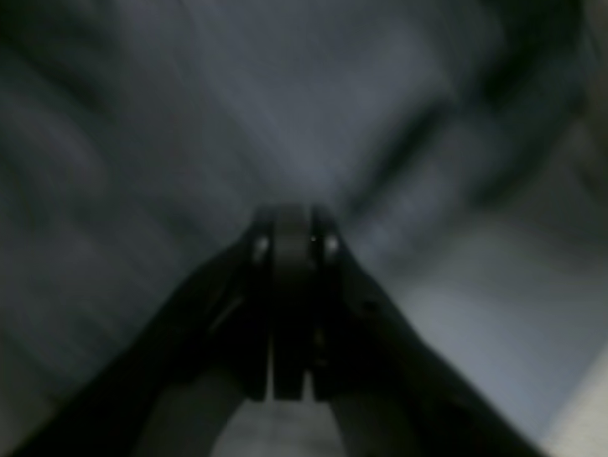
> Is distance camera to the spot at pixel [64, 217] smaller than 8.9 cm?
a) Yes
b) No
b
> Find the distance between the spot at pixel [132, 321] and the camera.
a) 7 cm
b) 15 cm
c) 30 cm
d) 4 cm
b
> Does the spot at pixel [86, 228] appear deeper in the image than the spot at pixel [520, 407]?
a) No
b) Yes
a
